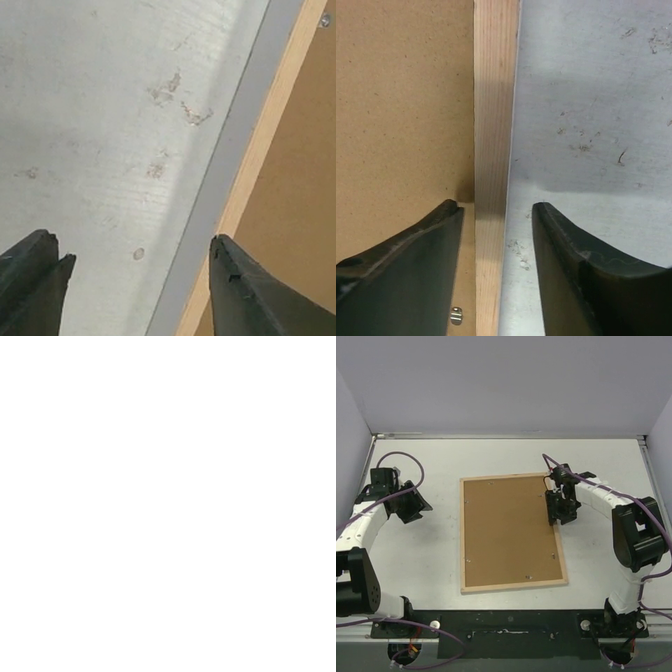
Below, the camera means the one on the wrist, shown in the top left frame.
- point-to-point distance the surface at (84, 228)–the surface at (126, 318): 7 cm
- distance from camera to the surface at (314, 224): 33 cm
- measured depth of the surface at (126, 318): 29 cm
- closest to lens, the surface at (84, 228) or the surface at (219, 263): the surface at (219, 263)
